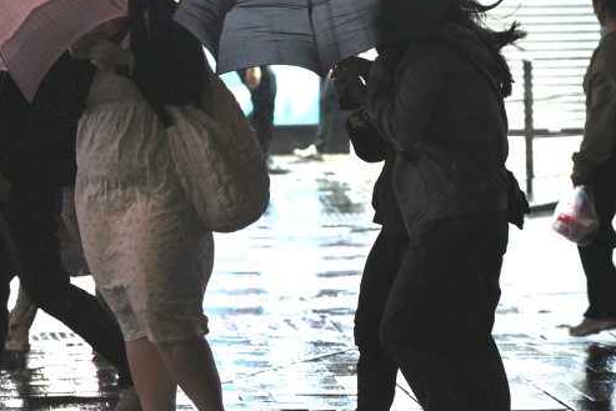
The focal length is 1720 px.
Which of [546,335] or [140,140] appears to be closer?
[140,140]

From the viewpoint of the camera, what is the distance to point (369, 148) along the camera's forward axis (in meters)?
6.23

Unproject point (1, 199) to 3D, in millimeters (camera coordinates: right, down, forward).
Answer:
(-1216, -24, 6772)

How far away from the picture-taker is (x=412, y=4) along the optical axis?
5.78 metres

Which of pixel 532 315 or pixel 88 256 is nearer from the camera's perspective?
pixel 88 256

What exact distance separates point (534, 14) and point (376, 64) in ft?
51.5

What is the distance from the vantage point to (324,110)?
828 inches

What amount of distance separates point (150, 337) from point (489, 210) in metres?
1.32

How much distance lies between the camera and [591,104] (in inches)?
360

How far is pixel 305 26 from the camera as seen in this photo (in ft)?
19.4

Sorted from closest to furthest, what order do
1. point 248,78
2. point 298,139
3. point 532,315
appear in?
point 532,315
point 248,78
point 298,139

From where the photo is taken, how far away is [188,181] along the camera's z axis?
6.11m

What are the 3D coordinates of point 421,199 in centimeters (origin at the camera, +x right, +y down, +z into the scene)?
(38, -2, 587)

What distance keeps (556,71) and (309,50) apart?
1567 centimetres

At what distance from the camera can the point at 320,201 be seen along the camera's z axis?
652 inches

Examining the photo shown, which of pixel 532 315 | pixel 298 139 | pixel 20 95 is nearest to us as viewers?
pixel 20 95

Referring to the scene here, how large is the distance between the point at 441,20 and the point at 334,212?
32.4 feet

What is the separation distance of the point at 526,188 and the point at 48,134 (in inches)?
421

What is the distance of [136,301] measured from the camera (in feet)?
20.3

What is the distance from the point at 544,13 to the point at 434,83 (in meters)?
15.8

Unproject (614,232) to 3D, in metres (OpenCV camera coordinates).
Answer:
(1.68, 0.15, 9.55)

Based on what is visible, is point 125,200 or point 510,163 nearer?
point 125,200

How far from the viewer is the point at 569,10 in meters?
21.3
